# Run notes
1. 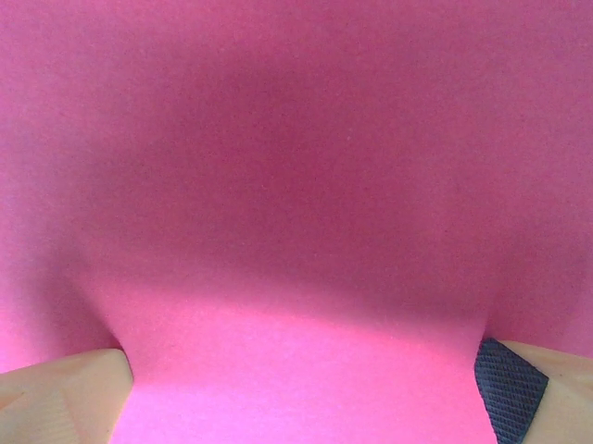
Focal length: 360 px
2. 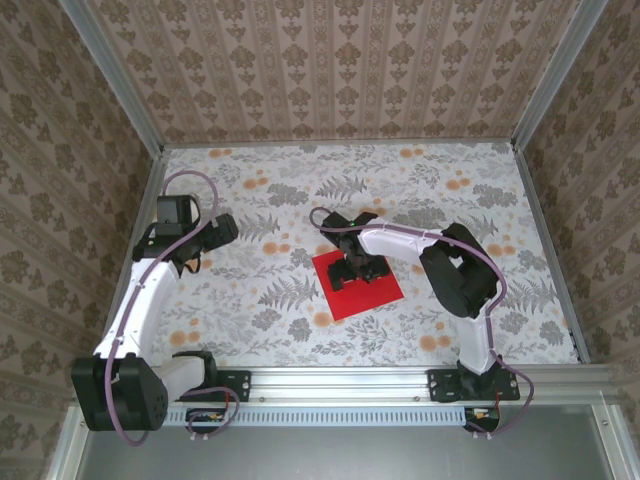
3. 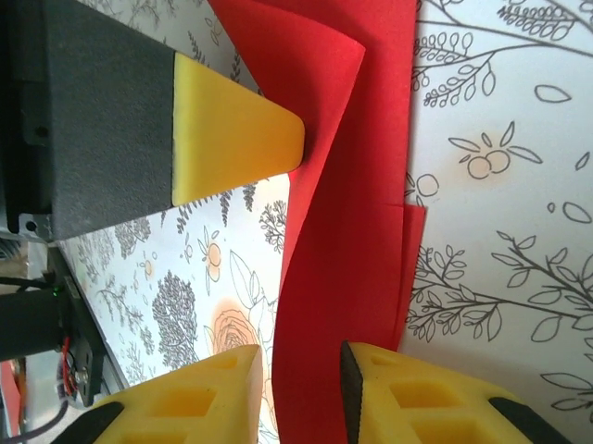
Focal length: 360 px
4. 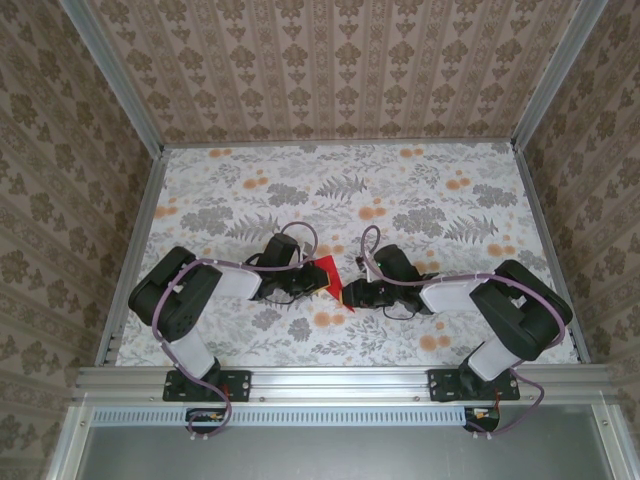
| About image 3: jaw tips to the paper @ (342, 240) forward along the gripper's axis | 2 cm. |
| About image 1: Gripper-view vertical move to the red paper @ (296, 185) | Up. |
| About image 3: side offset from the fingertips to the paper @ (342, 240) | 1 cm to the right. |
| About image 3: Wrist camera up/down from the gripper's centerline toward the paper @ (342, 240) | Up. |
